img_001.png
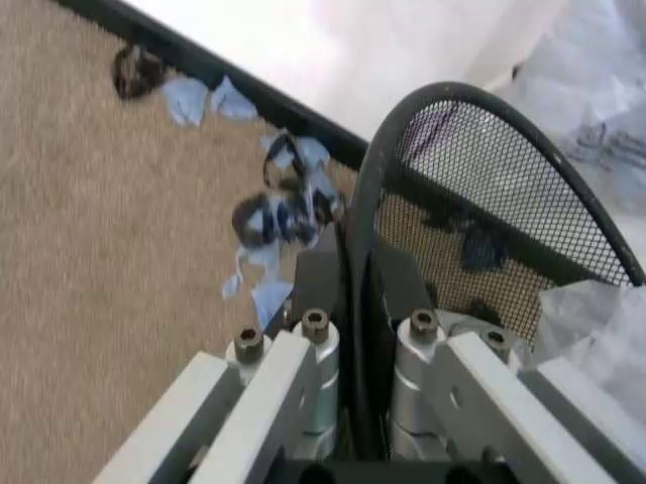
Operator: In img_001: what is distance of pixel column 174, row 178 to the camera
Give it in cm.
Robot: It's about 41.5 centimeters away.
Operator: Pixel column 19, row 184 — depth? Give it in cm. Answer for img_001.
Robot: Close to 36.7 centimeters.
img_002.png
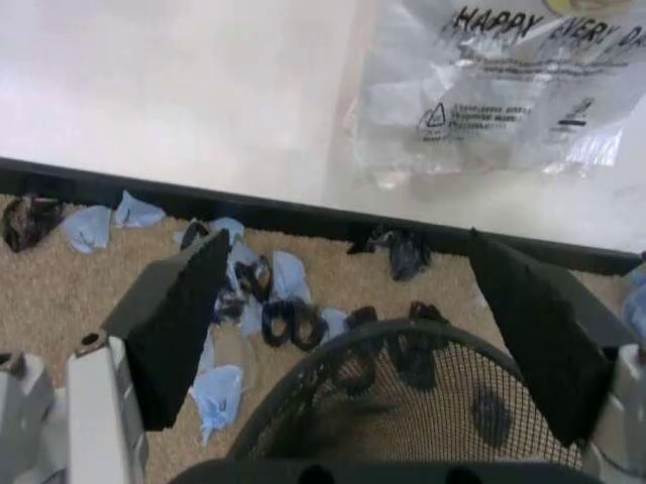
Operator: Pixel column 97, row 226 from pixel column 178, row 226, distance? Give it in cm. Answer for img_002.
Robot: ~10.0 centimeters
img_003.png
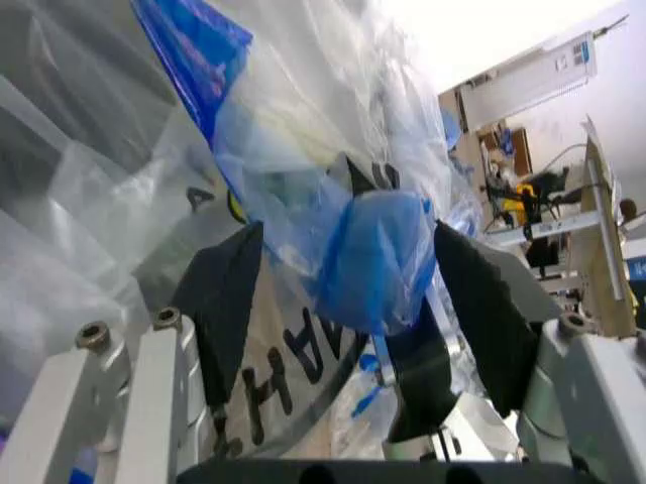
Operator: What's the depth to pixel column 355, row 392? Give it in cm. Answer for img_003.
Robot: Around 80.7 centimeters.
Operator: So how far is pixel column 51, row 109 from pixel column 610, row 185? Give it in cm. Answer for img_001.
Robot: My estimate is 58.8 centimeters.
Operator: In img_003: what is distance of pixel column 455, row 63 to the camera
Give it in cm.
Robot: Depth: 58.3 centimeters.
